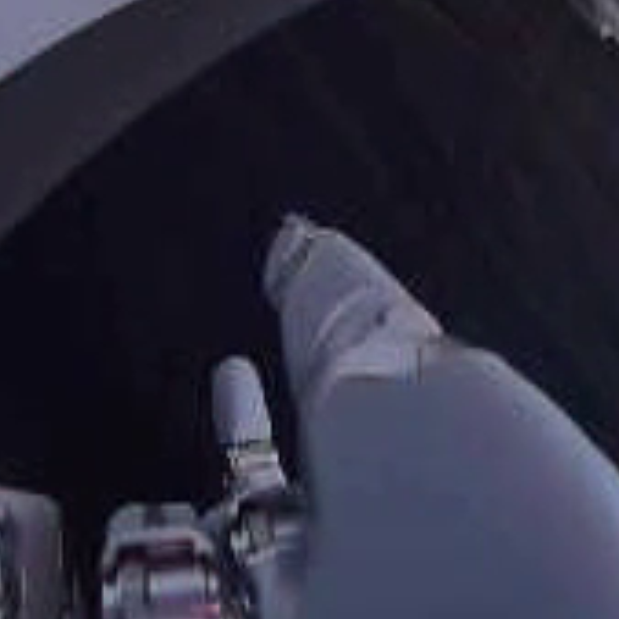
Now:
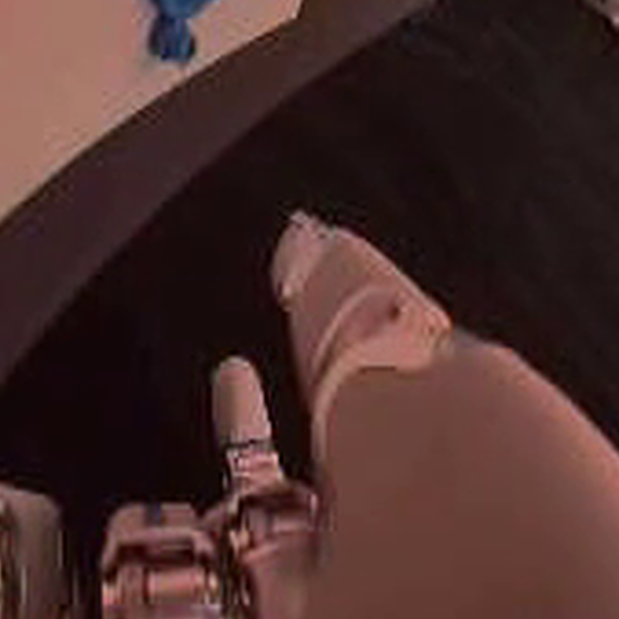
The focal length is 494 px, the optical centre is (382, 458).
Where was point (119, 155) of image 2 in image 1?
[78, 66]
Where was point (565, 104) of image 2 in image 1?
[555, 79]
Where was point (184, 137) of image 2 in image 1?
[150, 57]
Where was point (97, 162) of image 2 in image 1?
[54, 70]
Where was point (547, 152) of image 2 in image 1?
[533, 123]
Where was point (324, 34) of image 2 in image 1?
out of view
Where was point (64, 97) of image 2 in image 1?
out of view
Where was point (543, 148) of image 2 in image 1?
[530, 119]
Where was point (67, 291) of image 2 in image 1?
[21, 205]
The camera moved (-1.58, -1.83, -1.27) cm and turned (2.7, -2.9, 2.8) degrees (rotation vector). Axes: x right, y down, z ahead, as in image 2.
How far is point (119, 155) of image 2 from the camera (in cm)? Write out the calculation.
In image 1: (78, 66)
Lens distortion: too large to triangulate
Estimated depth: about 25.6 cm
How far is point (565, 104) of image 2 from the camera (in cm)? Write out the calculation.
In image 1: (555, 79)
Lens distortion: too large to triangulate
Estimated depth: about 140.6 cm
